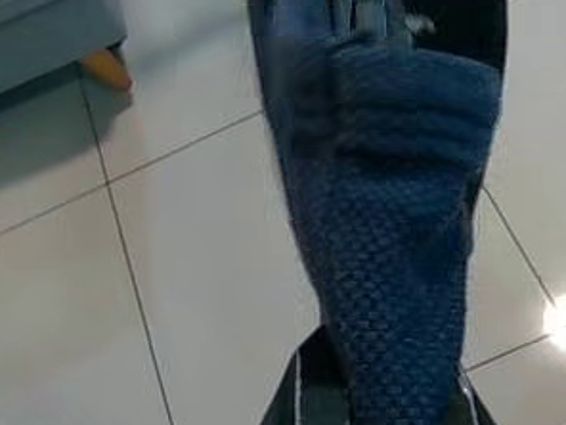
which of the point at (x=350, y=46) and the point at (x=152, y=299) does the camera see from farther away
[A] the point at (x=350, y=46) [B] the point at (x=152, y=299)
[B] the point at (x=152, y=299)
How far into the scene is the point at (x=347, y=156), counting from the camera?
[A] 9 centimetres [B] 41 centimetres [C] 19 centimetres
[A] 9 centimetres
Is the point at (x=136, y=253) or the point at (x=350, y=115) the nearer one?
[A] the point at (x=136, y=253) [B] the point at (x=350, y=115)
[B] the point at (x=350, y=115)
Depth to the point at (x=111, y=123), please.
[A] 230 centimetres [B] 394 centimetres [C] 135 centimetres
[C] 135 centimetres
